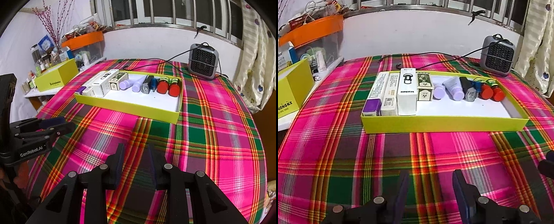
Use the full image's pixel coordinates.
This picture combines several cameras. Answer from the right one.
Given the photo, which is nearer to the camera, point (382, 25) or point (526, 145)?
point (526, 145)

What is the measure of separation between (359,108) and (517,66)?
3.149 ft

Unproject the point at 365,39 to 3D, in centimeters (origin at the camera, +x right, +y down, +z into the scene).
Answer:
(-25.5, -37.0, 61.0)

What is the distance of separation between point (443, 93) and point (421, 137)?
0.327 ft

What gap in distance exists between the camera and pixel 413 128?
0.657 ft

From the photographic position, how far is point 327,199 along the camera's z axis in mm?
123

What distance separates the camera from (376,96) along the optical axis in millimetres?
214

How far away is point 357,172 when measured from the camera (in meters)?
0.156

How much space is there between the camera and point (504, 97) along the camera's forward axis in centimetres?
27.1

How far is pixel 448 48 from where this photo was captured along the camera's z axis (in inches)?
27.59

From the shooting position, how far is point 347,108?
0.844 feet

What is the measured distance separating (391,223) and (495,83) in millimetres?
329

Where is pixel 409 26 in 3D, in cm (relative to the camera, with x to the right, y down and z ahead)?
(-4.5, -42.8, 60.9)

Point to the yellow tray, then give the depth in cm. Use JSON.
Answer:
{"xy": [444, 124], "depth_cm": 19.6}

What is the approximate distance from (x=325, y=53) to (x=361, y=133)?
1.531 feet

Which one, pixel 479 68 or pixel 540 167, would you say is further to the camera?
pixel 479 68

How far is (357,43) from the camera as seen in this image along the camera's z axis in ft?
2.005
